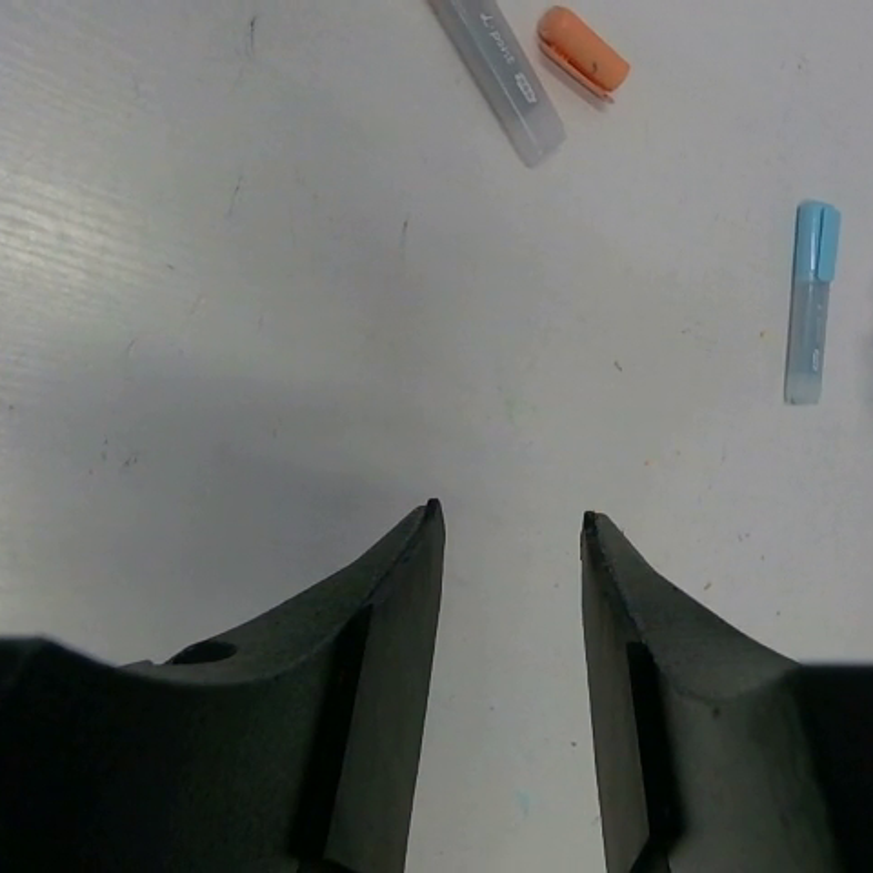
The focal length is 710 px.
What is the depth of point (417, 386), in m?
0.304
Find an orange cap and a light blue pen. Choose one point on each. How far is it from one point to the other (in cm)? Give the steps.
Orange cap: at (570, 40), depth ≈ 29.9 cm
Light blue pen: at (817, 226), depth ≈ 40.8 cm
Gap across the image ≈ 15.4 cm
Depth gap = 40.8 - 29.9 = 10.9 cm
Total distance = sqrt(gap across the image^2 + depth gap^2) = sqrt(15.4^2 + 10.9^2) = 18.9 cm
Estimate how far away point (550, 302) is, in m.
0.334
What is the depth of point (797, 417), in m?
0.441
